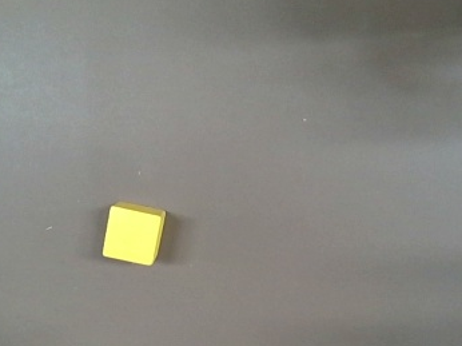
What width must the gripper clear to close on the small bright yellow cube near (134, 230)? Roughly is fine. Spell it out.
Fifty-one millimetres
